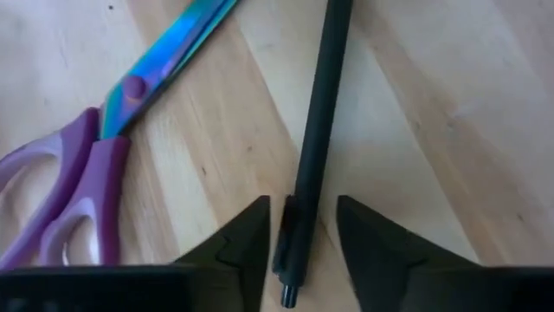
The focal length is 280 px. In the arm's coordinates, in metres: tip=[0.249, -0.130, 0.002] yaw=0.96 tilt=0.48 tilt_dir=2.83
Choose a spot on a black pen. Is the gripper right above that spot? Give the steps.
Black pen: at (313, 147)
Going straight down, the gripper lands at: (305, 207)
Offset right in the image ≈ 0.003 m
Offset up in the image ≈ 0.023 m
Image right, in the arm's axes = (cos(yaw), sin(yaw)) = (cos(0.96), sin(0.96)) = (0.574, 0.819)
Image up, in the arm's axes = (-sin(yaw), cos(yaw)) = (-0.819, 0.574)
Move = offset right × image right + offset up × image up = 0.003 × (0.574, 0.819) + 0.023 × (-0.819, 0.574) = (-0.017, 0.016) m
Target = tip + move = (0.249, -0.130) + (-0.017, 0.016) = (0.232, -0.114) m
Length of the move = √((-0.017)² + 0.016²) = 0.023 m
Lined up (within 0.02 m)? 0.023 ≥ 0.02, so no
